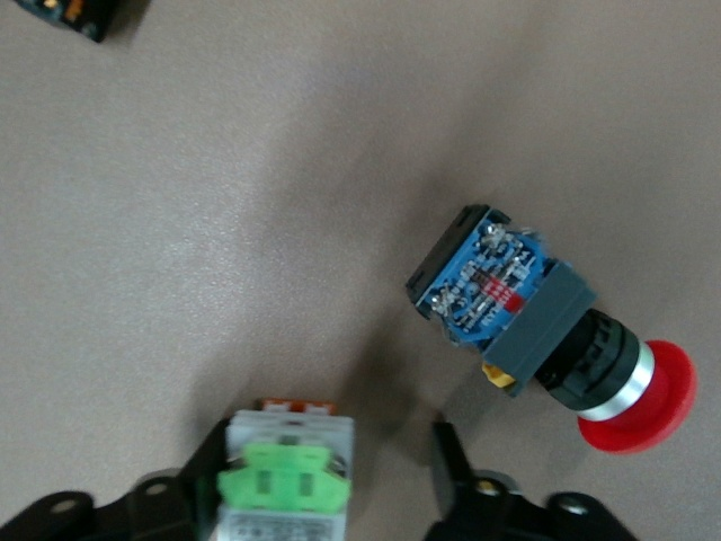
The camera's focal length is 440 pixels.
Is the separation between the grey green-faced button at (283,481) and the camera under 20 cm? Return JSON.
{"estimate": true}
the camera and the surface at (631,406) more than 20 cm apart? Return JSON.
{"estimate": false}
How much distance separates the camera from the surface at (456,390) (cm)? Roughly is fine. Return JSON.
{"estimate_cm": 15}
